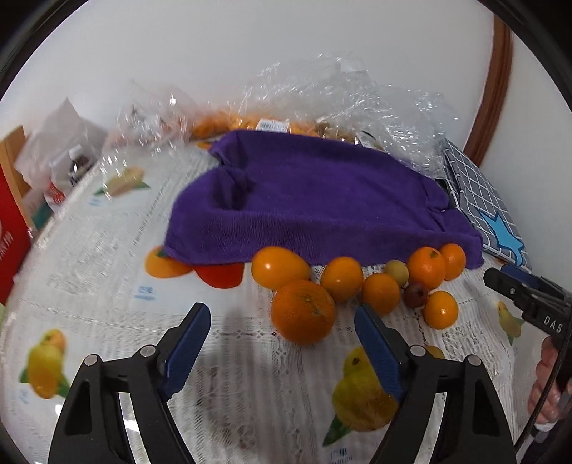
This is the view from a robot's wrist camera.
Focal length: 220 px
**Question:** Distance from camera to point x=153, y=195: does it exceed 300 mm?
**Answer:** No

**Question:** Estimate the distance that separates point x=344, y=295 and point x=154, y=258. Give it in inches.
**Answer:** Approximately 6.0 in

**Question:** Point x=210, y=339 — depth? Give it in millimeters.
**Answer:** Approximately 128 mm

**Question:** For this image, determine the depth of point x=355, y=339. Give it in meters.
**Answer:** Approximately 0.143 m

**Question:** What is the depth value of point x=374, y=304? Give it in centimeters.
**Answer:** Approximately 14.5 cm

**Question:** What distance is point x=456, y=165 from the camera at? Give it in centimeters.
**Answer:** Approximately 33.0 cm

